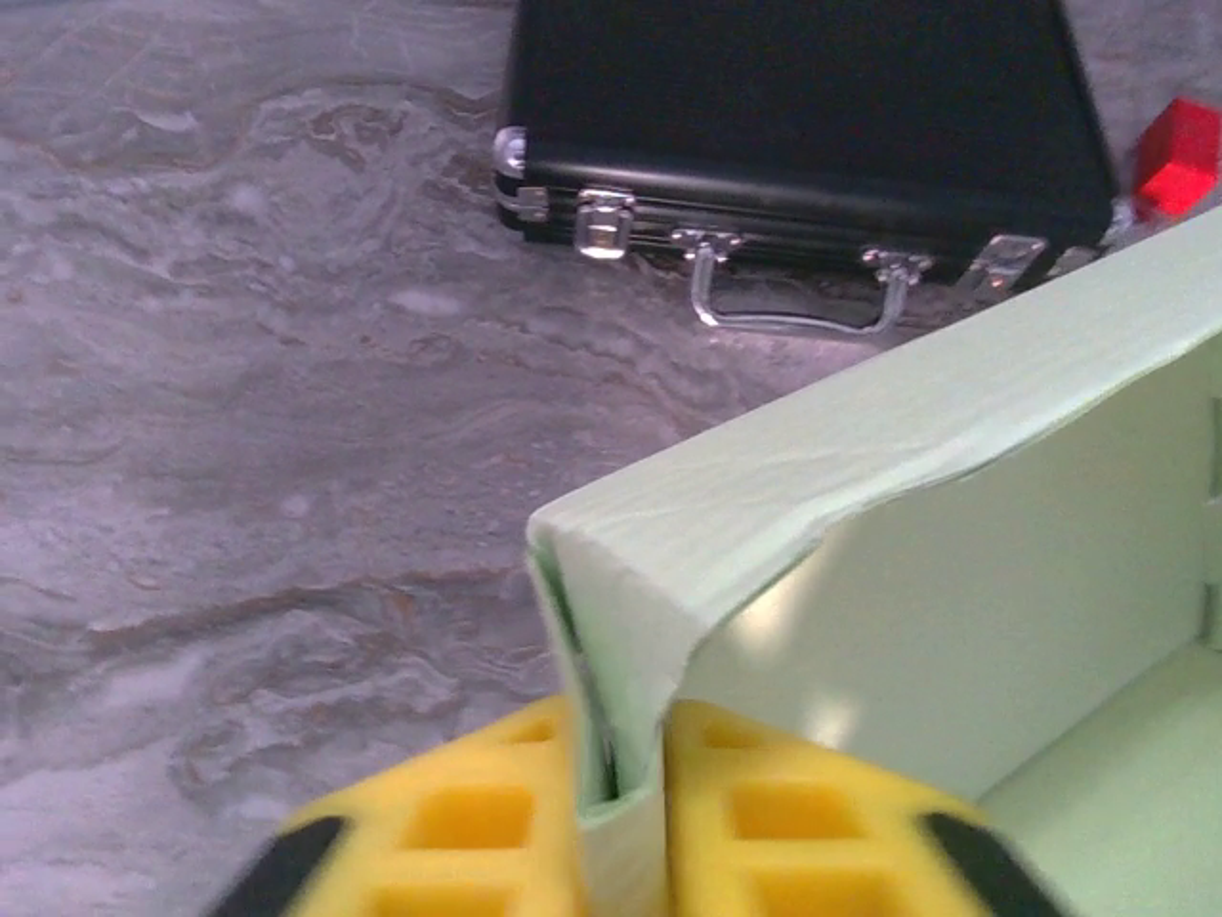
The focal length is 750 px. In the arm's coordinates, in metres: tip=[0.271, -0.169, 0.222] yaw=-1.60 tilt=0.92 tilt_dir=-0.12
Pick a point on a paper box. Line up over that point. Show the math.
Paper box: pixel (940, 564)
Where the gripper would land: (630, 741)
Error right in the picture ≈ 0.057 m
Error up in the picture ≈ 0.033 m
Picture right, in the arm's axes = (cos(yaw), sin(yaw)) = (cos(-1.60), sin(-1.60)) = (-0.029, -1.000)
Picture up, in the arm's axes = (-sin(yaw), cos(yaw)) = (1.000, -0.029)
Move = error right × picture right + error up × picture up = 0.057 × (-0.029, -1.000) + 0.033 × (1.000, -0.029) = (0.031, -0.058) m
New position = tip + move = (0.271, -0.169) + (0.031, -0.058) = (0.302, -0.227) m
Length of the move = √(0.031² + (-0.058)²) = 0.066 m
Lined up to begin with (within 0.02 m)? 0.066 ≥ 0.02, so no
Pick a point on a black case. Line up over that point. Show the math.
Black case: pixel (902, 142)
Where the gripper would land: (630, 741)
Error right in the picture ≈ 0.144 m
Error up in the picture ≈ 0.280 m
Picture right, in the arm's axes = (cos(yaw), sin(yaw)) = (cos(-1.60), sin(-1.60)) = (-0.029, -1.000)
Picture up, in the arm's axes = (-sin(yaw), cos(yaw)) = (1.000, -0.029)
Move = error right × picture right + error up × picture up = 0.144 × (-0.029, -1.000) + 0.280 × (1.000, -0.029) = (0.276, -0.152) m
New position = tip + move = (0.271, -0.169) + (0.276, -0.152) = (0.547, -0.321) m
Length of the move = √(0.276² + (-0.152)²) = 0.315 m
Lined up to begin with (within 0.02 m)? 0.315 ≥ 0.02, so no
